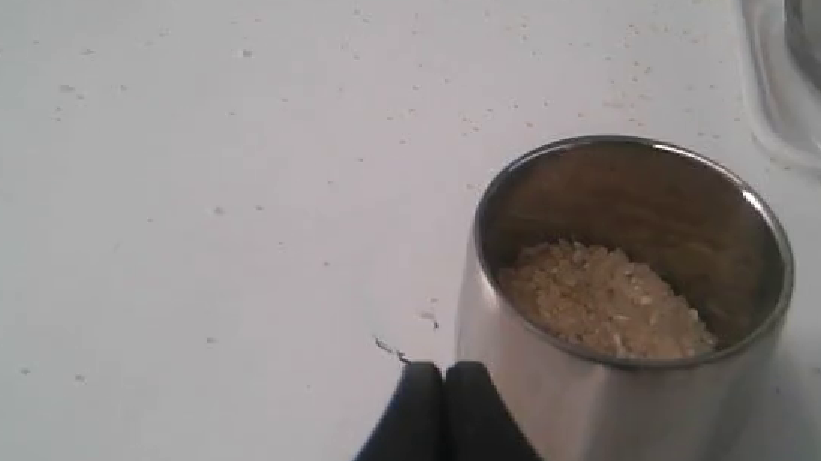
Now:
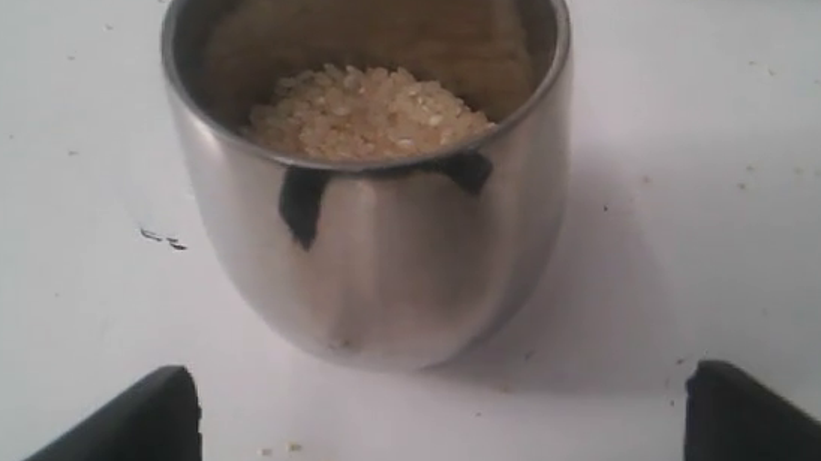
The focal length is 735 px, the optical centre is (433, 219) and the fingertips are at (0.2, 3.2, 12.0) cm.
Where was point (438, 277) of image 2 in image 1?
[641, 450]
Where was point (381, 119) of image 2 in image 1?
[601, 294]
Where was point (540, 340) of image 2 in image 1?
out of view
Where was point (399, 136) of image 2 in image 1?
[615, 311]
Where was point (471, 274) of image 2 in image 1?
[667, 455]
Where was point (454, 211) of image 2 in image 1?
[669, 406]
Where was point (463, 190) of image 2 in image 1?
[681, 392]
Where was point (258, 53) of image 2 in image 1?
[511, 224]
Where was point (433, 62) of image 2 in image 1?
[644, 245]
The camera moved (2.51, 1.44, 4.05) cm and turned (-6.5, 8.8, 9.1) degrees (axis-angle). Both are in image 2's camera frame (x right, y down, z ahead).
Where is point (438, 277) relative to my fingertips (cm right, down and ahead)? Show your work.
In image 1: (641, 450)
Lens distortion: small
Corrected for the turn = (641, 450) rotated by (6.5, -8.8, -9.1) degrees = (545, 331)
Parallax in x = 545 − 438 = 107 px
Pixels from centre = 545 − 433 = 112 px
Depth = (focal length × move right − pixels from centre × move ahead) ÷ parallax = (735 × 2.51 − 112 × 4.05) ÷ 107 = (1844.85 − 453.6) ÷ 107 = 1391.25 ÷ 107 = 13.0 cm
Right of the camera = (x − centre x) × depth ÷ focal length = (438 − 433) × 13.0 ÷ 735 = 0.1 cm
Down from the camera = (y − centre y) × depth ÷ focal length = (277 − 219) × 13.0 ÷ 735 = 1.0 cm
Offset = (right, down, depth) − fingertips = (0.1, 1.0, 13.0) − (0.2, 3.2, 12.0) = (-0.1, -2.2, 1.0) cm
If I closed now, would that point be between the fingertips? no
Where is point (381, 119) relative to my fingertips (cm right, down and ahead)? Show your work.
In image 1: (601, 294)
Lens distortion: small
Corrected for the turn = (601, 294) rotated by (6.5, -8.8, -9.1) degrees = (488, 192)
Parallax in x = 488 − 381 = 107 px
Pixels from centre = 488 − 433 = 55 px
Depth = (focal length × move right − pixels from centre × move ahead) ÷ parallax = (735 × 2.51 − 55 × 4.05) ÷ 107 = (1844.85 − 222.75) ÷ 107 = 1622.1 ÷ 107 = 15.2 cm
Right of the camera = (x − centre x) × depth ÷ focal length = (381 − 433) × 15.2 ÷ 735 = -1.1 cm
Down from the camera = (y − centre y) × depth ÷ focal length = (119 − 219) × 15.2 ÷ 735 = -2.1 cm
Offset = (right, down, depth) − fingertips = (-1.1, -2.1, 15.2) − (0.2, 3.2, 12.0) = (-1.3, -5.3, 3.2) cm
If I closed now, would that point be between the fingertips? no
